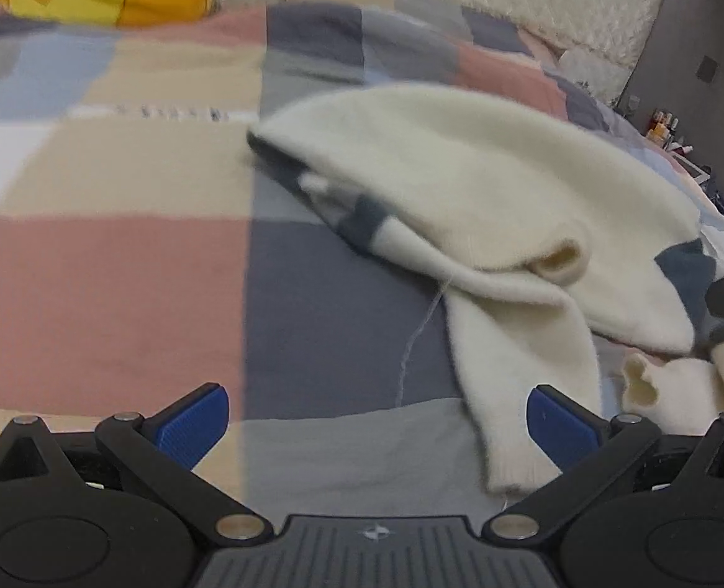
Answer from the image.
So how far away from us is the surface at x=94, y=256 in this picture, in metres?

About 0.299m.

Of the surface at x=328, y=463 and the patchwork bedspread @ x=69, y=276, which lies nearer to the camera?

Pretty sure it's the surface at x=328, y=463.

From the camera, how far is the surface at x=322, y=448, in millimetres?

About 237mm.

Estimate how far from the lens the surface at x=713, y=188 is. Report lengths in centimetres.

Estimated at 112.5cm.

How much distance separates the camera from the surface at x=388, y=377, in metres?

I'd estimate 0.280m.

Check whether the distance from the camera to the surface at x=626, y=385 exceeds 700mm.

no

